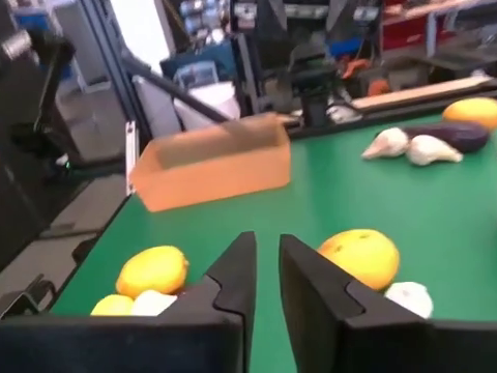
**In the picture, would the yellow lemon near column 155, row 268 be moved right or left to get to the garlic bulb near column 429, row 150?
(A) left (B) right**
B

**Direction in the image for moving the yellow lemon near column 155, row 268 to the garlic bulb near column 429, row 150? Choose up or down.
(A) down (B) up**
B

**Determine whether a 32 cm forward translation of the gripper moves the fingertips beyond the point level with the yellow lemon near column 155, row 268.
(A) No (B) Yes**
B

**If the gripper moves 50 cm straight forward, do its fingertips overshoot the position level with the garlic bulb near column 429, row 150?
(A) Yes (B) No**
A

